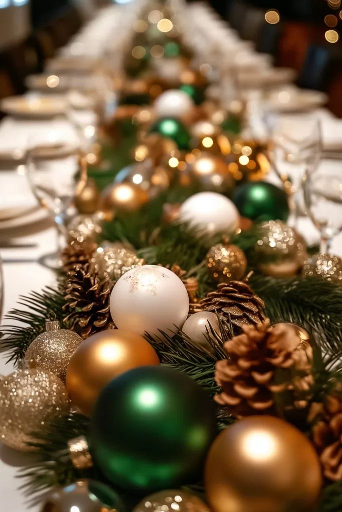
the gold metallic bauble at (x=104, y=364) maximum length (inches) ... 2.7
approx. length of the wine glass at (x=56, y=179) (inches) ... 6.4
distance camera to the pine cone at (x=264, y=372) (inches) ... 26.5
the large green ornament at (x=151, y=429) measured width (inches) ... 3.4
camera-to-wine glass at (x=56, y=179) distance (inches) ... 44.1
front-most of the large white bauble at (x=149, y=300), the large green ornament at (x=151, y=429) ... large green ornament
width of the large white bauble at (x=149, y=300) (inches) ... 2.5
